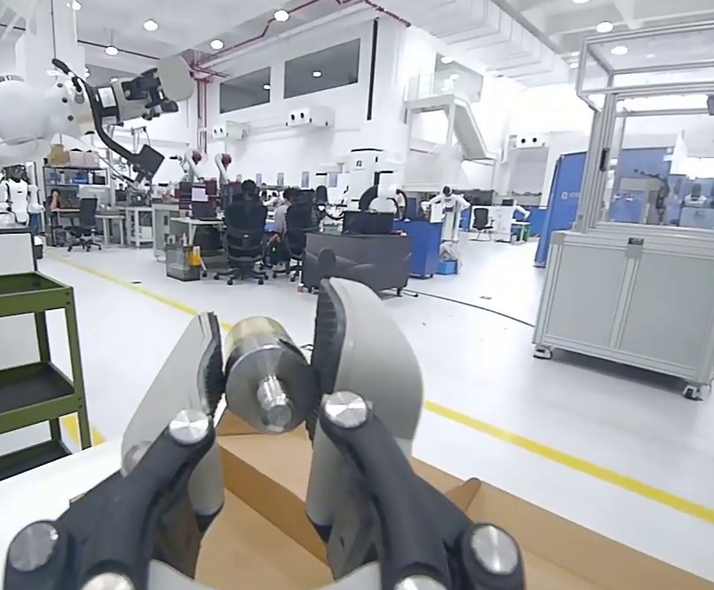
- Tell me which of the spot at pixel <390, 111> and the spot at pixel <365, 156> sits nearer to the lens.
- Going with the spot at pixel <365, 156>.
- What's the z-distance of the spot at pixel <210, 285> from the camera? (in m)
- Depth: 4.46 m.
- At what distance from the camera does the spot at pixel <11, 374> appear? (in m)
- Roughly 1.21 m.
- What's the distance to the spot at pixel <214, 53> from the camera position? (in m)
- It's roughly 6.58 m from the lens.
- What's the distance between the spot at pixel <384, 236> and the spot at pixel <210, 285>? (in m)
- It's about 1.94 m.
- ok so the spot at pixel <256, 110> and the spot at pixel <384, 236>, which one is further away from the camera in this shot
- My answer is the spot at pixel <256, 110>.
